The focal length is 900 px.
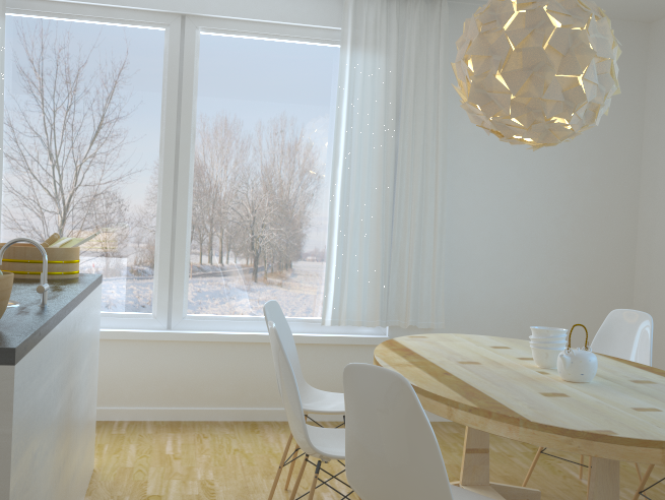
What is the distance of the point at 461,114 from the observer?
5.75m

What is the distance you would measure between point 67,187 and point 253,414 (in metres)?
1.77

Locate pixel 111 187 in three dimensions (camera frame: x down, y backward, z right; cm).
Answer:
(-38, -550, -133)

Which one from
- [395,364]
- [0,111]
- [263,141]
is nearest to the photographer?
[395,364]

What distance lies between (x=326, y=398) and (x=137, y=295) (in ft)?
6.25

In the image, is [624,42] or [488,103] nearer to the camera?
[488,103]

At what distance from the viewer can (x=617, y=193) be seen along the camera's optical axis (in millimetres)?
5959

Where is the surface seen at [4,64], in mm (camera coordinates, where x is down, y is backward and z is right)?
(-1062, -5260, -1875)

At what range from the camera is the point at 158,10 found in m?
5.44

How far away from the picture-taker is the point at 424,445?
89.5 inches

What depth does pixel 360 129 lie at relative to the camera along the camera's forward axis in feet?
18.2

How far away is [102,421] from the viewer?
5441 millimetres

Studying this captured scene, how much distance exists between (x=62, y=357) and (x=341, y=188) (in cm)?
286

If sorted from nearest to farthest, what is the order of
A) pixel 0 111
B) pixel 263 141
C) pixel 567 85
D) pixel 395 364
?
pixel 567 85 → pixel 395 364 → pixel 0 111 → pixel 263 141

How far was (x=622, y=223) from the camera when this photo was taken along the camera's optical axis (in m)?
5.98

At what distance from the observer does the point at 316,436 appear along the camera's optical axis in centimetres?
337

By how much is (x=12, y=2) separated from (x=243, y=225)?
185 centimetres

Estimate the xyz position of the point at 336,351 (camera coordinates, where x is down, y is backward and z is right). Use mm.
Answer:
(638, -5683, 28)

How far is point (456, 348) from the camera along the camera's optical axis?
158 inches

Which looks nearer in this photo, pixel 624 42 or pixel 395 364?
pixel 395 364

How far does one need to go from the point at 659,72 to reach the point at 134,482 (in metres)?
4.11

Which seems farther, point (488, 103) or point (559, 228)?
point (559, 228)

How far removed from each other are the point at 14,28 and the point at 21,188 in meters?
0.93
